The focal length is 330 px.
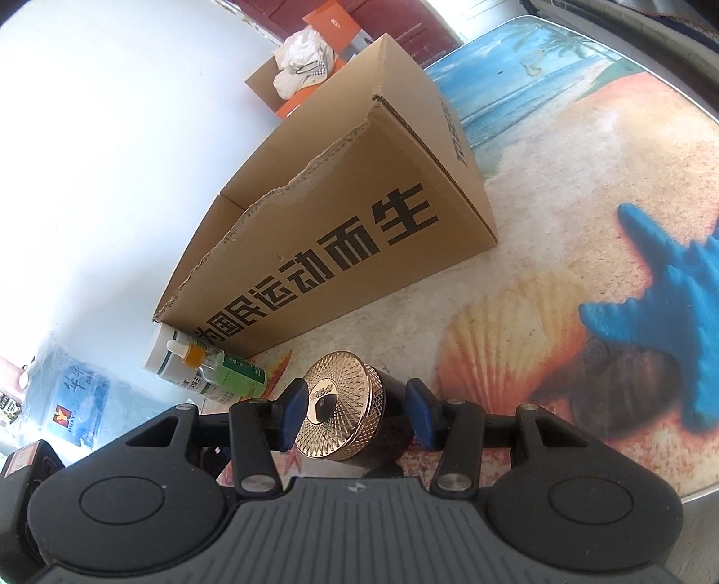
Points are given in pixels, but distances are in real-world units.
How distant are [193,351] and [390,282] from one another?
172mm

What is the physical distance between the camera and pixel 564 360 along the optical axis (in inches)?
4.96

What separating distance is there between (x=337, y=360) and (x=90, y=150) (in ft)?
3.753

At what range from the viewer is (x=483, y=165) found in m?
0.227

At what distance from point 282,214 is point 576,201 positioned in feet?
0.543

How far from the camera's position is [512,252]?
0.571ft

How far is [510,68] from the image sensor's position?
26.6 cm

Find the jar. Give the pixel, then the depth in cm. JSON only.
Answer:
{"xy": [344, 404], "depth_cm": 13.7}

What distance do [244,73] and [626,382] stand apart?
178.9 centimetres

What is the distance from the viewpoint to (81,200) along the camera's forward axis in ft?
2.282

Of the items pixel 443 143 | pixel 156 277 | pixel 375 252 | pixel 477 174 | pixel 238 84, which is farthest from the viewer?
pixel 238 84

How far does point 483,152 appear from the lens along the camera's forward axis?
0.234 m

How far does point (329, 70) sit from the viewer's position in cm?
100.9

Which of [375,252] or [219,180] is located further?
[219,180]

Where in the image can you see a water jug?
[77,395]

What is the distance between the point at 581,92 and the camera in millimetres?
180

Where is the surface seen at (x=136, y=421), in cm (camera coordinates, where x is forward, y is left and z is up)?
(51.9, 42.9, -22.3)

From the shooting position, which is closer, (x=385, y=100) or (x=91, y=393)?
(x=385, y=100)

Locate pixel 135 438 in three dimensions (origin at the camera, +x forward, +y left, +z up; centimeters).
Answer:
(6.3, 5.4, -3.2)
